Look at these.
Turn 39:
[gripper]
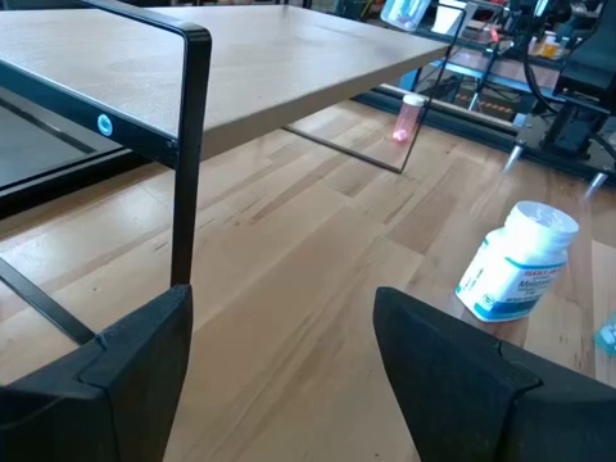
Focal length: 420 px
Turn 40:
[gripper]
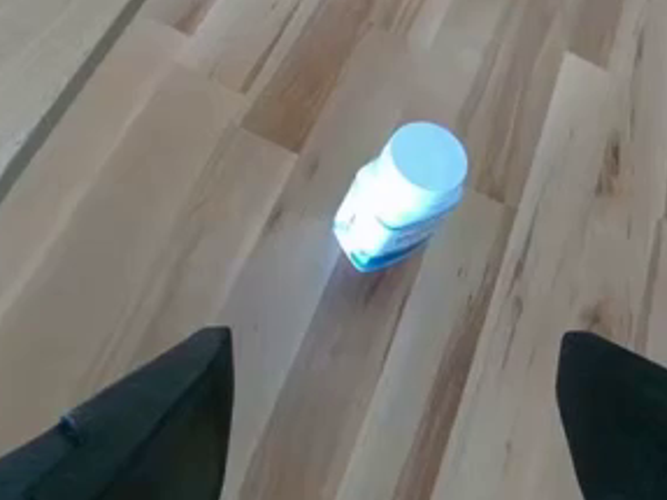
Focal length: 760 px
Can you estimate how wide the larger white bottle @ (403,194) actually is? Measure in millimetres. 47 mm
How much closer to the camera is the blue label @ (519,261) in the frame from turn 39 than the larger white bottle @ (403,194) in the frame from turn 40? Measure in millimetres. 75 mm
